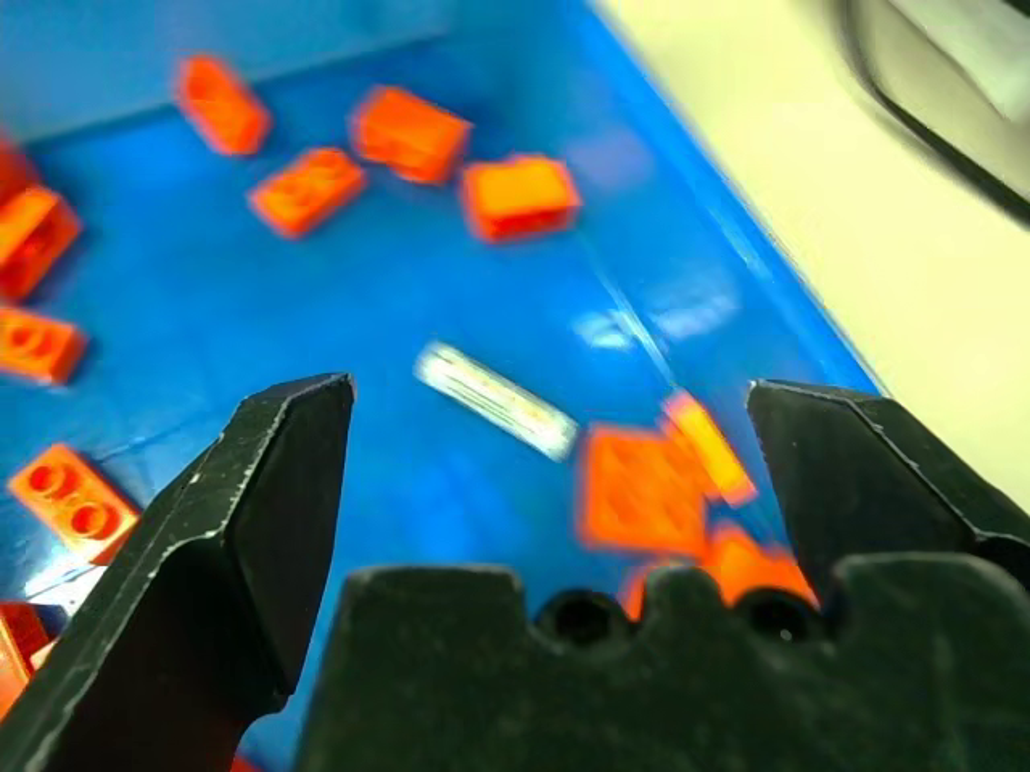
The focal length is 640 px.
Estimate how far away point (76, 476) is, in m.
0.161
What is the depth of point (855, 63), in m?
0.276
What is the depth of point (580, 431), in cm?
19.5
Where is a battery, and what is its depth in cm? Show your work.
Position in the image: (494, 399)
Opposite edges: (421, 354), (572, 445)
Apparent size = √((572 − 421)² + (445 − 354)²) = 176 px
Real size ≈ 5.4 cm
Depth = focal length × real size / apparent size = 640 × 5.4 / 176 = 19.6 cm
